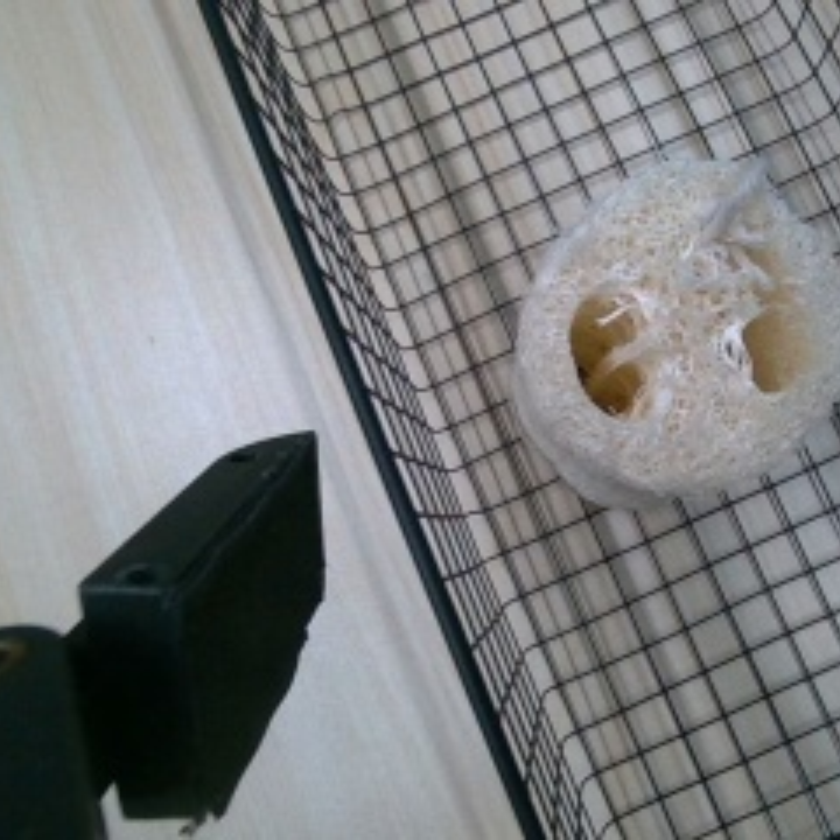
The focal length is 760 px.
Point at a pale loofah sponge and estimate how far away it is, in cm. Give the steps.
Location: (684, 323)
Edges: (582, 224), (776, 458)
Span in pixels = √((776 − 582)² + (458 − 224)²) = 304 px
Physical span ≈ 5.7 cm
Distance from the camera = focal length × physical span ÷ span in pixels = 760 × 5.7 ÷ 304 = 14.2 cm
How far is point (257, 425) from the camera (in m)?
0.227
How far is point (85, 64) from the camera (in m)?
0.246
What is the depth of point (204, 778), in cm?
6.8
